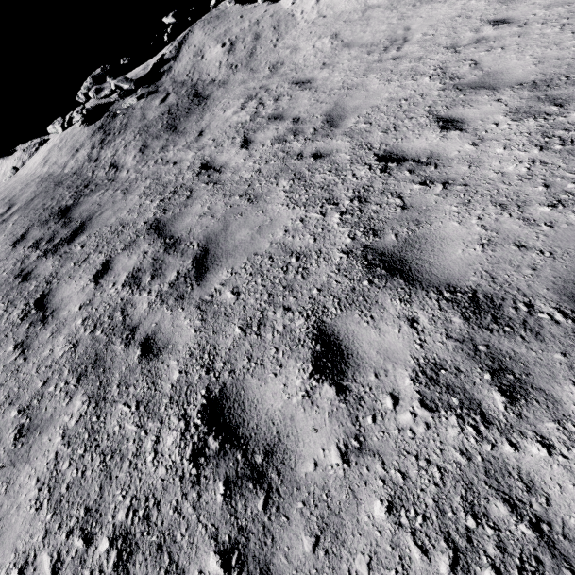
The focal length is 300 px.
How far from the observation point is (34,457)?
2.73 metres

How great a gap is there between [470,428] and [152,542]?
2.22 meters

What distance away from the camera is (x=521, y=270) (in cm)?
258

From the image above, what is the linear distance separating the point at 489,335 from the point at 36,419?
4.29 meters

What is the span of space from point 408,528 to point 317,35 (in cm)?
1349

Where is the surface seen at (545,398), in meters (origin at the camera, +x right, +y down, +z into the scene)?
(1.61, 0.70, 1.91)

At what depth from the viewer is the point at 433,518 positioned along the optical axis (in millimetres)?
1682

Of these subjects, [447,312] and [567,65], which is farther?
[567,65]

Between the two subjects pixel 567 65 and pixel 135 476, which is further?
pixel 567 65

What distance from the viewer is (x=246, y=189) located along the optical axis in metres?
5.38

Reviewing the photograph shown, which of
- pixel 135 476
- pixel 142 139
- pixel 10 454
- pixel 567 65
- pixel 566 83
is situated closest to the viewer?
pixel 135 476

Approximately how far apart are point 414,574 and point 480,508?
492 millimetres

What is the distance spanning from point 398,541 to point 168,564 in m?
1.43

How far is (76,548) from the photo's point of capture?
6.89 feet

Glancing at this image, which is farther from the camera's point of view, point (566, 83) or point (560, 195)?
point (566, 83)

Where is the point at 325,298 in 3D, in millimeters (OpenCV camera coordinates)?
(377, 114, 3043)

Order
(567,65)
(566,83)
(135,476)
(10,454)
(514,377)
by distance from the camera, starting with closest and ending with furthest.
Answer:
(514,377) < (135,476) < (10,454) < (566,83) < (567,65)

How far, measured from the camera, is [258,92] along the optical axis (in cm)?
926

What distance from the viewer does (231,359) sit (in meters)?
2.86

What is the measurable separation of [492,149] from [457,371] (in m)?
3.14

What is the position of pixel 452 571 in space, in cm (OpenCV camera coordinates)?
(83, 143, 152)

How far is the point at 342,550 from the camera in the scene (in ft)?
5.56

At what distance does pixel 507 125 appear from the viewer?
13.3 feet
